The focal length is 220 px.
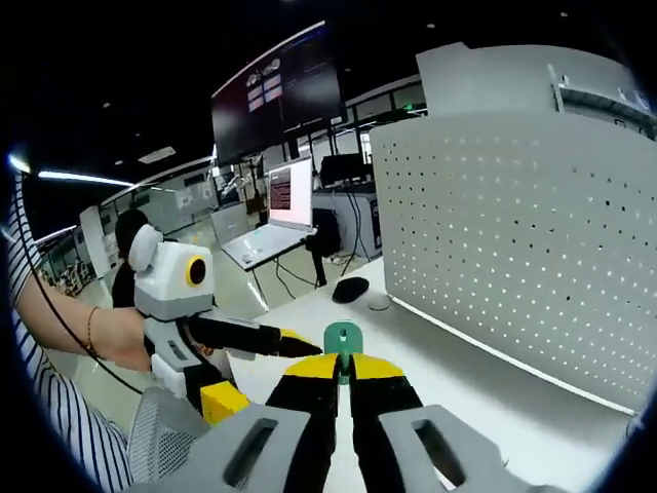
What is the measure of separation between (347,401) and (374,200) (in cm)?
216.7

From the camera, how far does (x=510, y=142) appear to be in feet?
0.57

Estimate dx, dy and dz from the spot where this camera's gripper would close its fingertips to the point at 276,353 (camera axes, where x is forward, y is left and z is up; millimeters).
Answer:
(78, 80, -53)

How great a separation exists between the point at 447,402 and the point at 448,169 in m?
0.34

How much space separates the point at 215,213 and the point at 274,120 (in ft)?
12.16

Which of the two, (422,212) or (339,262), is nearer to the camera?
(422,212)

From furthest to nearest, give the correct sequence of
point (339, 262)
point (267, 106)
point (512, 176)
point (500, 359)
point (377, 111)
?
point (377, 111) > point (339, 262) > point (267, 106) > point (500, 359) > point (512, 176)

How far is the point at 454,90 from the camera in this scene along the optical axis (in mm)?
1851

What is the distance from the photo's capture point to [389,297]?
50.2cm

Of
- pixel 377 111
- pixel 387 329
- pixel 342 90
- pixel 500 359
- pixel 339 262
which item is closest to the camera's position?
pixel 500 359

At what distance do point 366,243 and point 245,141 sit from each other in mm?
1940

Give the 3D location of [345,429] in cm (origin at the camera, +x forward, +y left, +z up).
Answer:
(22.5, -0.5, -24.5)

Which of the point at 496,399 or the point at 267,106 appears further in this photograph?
the point at 267,106

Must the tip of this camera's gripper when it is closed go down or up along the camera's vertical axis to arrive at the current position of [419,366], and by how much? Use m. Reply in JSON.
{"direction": "down", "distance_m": 0.134}

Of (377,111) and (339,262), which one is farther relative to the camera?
(377,111)

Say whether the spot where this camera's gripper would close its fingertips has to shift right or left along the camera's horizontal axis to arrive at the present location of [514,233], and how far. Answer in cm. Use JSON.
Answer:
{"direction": "right", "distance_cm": 21.1}

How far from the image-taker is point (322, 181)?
9.913 ft

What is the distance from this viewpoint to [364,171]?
303.7 cm

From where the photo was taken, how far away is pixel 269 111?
0.54m

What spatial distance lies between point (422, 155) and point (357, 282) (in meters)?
0.36

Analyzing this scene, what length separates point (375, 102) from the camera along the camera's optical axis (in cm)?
343.1

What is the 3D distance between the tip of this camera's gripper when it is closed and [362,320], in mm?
330

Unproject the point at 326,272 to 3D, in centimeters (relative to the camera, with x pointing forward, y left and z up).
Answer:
(228.5, 15.3, -21.6)

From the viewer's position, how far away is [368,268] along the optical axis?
25.83 inches

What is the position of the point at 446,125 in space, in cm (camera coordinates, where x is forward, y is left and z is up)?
(24.0, -14.6, 17.7)

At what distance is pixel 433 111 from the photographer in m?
2.20

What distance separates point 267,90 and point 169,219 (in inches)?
219.20
